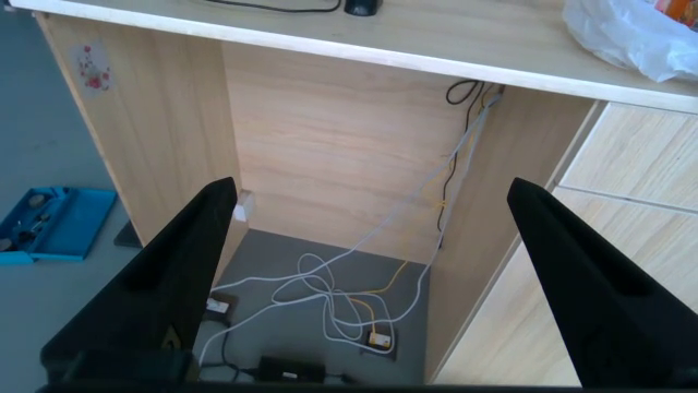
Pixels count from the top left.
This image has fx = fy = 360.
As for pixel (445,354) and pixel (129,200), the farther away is pixel (445,354).
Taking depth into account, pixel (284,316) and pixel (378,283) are 0.358 meters apart.
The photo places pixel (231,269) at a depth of 1.364 meters.
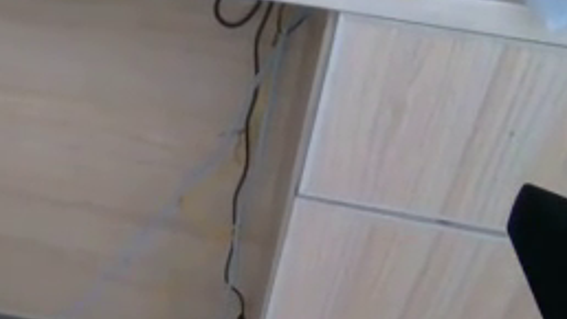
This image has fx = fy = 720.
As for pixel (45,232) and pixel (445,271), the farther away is pixel (45,232).
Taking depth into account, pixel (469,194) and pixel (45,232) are 0.906 meters apart.
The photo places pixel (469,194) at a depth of 0.492 meters.
